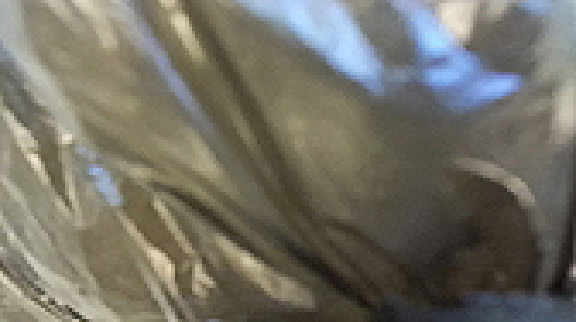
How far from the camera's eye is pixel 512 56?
0.235ft

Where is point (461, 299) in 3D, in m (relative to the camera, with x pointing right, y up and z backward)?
(0.053, -0.043, -0.095)

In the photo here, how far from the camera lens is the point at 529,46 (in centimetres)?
7.0

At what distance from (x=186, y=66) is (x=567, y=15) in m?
0.09

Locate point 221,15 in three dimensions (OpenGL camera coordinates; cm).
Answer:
(-1.8, 3.9, -8.4)

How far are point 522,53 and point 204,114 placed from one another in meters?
0.08

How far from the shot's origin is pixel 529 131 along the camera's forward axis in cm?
7.7

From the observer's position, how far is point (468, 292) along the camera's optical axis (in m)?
0.09

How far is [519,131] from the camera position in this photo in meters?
0.08

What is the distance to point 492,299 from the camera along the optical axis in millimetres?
75

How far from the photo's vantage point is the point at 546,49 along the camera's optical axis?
71mm

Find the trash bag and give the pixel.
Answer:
(344, 162)

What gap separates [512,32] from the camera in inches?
2.72

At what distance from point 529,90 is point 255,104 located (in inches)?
2.73
